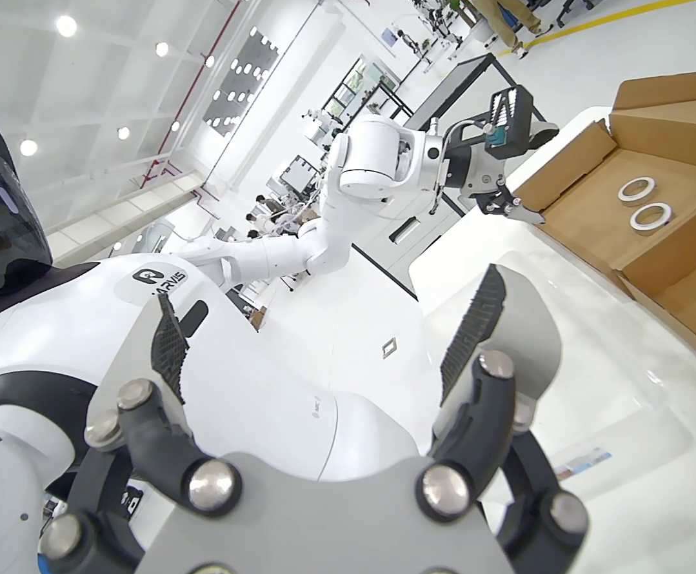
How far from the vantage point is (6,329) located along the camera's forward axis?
0.306 metres

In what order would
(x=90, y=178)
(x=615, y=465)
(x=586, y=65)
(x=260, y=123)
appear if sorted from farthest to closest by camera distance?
(x=260, y=123)
(x=90, y=178)
(x=586, y=65)
(x=615, y=465)

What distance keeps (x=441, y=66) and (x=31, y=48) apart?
5.221m

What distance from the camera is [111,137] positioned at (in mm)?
4359

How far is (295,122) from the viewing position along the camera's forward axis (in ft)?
17.978

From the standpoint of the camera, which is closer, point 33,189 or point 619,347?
point 619,347

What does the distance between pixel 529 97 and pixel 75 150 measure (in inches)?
224.27

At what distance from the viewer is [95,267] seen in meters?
0.375

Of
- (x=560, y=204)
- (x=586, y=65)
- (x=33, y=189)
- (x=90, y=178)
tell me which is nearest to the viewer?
(x=560, y=204)

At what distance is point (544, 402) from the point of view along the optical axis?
405 mm

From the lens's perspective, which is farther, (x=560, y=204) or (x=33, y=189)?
(x=33, y=189)

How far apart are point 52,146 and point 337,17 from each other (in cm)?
473.7

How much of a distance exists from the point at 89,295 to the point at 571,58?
3.650 metres

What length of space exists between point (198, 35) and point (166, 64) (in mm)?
721

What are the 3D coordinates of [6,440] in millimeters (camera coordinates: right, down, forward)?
(-311, 141, 248)

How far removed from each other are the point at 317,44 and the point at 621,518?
21.481 ft

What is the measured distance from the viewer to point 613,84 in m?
1.839

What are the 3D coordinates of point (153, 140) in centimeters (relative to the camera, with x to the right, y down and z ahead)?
(-350.1, -256.8, 515.9)

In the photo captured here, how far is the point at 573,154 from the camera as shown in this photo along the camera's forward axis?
23.02 inches

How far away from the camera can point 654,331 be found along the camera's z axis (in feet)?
1.145

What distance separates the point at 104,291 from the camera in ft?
1.121

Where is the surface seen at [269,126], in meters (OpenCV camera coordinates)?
(-1.504, -2.904, 5.463)
